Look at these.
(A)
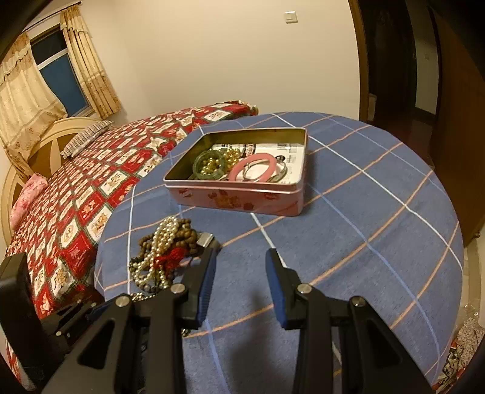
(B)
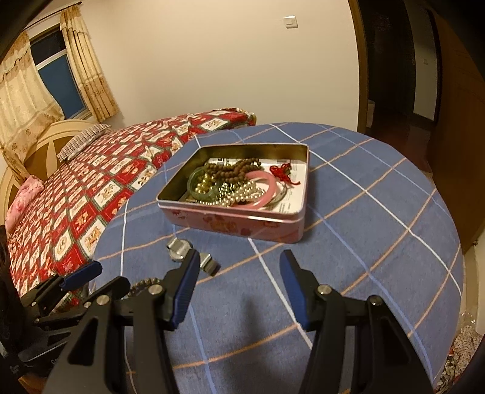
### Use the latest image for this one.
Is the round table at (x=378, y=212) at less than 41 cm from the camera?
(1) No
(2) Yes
2

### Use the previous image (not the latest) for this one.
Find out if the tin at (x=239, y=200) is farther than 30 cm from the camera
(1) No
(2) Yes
1

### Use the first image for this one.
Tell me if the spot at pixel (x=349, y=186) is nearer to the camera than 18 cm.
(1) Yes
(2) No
2

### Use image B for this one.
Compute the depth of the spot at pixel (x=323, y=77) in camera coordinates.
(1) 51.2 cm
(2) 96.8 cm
2

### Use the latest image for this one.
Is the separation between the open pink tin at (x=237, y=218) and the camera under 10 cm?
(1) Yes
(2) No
2

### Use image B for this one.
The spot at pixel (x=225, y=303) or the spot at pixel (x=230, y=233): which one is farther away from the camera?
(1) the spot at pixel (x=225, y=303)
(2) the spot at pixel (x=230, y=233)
2

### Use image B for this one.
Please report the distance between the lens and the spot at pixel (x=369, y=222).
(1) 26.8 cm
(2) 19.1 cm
2

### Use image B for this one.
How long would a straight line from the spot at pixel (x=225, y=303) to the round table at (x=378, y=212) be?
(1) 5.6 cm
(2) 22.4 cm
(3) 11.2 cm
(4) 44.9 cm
2

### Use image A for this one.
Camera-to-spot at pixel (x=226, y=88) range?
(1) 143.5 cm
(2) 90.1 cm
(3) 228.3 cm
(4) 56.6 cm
1

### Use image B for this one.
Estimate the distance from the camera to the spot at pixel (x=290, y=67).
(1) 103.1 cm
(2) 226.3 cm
1

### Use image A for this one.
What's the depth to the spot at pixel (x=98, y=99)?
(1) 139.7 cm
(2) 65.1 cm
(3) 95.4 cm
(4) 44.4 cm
1

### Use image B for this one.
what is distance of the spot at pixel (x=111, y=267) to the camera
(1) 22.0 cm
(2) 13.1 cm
1

